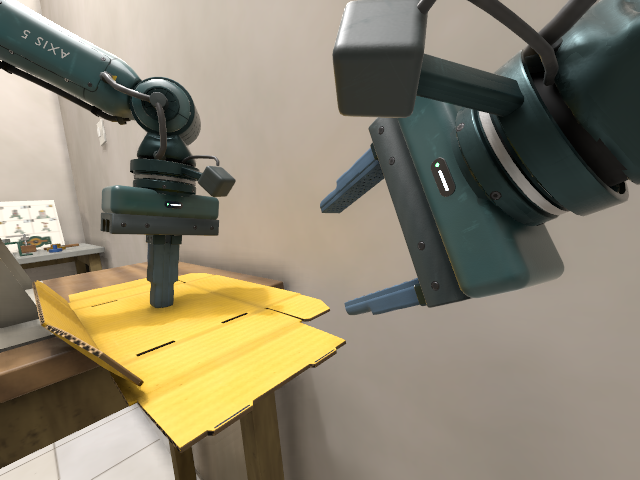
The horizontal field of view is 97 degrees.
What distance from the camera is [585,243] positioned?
0.631ft

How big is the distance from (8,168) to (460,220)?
2.261 m

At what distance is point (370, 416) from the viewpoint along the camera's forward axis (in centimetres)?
35.0

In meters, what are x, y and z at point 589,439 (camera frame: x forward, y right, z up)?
(0.207, 0.196, -0.145)

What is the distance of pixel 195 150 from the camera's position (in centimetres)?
56.5

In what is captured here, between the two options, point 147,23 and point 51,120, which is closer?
point 147,23

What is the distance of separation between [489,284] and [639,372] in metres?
0.168

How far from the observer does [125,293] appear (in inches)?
16.10

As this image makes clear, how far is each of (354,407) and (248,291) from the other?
0.203 meters

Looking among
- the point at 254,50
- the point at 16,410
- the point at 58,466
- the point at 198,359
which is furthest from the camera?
the point at 58,466

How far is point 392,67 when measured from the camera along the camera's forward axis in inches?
2.92

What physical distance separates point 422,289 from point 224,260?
1.543 feet

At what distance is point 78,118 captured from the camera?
52.46 inches

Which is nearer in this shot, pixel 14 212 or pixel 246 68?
pixel 246 68

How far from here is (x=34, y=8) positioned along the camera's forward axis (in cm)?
158.2

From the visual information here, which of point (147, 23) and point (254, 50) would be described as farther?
point (147, 23)

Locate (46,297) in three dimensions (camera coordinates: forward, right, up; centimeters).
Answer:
(27.6, -26.6, -5.6)

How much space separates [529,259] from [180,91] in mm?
337

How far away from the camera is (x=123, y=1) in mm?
713

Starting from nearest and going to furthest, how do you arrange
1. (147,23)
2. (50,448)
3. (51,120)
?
(147,23)
(50,448)
(51,120)

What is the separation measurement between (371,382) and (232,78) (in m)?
0.479

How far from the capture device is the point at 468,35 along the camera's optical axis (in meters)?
0.221

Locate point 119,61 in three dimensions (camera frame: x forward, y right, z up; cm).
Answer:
(29.0, -20.5, 18.3)
